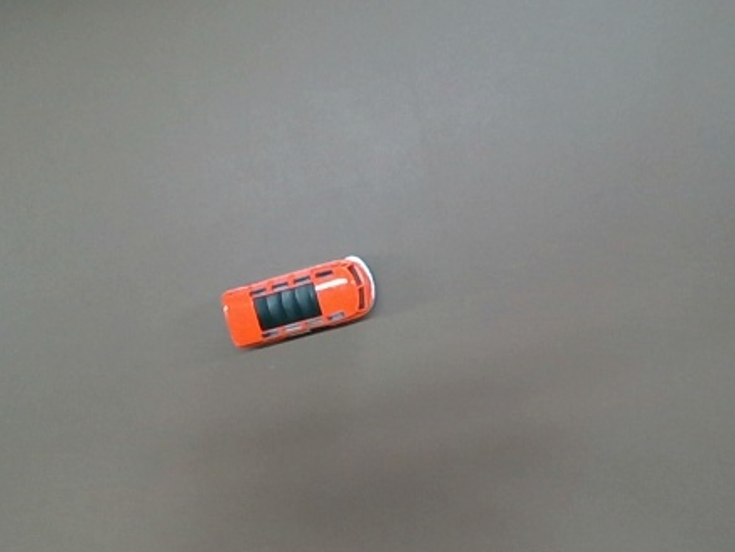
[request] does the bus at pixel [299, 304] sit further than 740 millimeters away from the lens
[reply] no
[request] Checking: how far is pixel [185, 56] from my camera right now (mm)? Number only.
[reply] 557
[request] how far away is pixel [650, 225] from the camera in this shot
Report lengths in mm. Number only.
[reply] 552
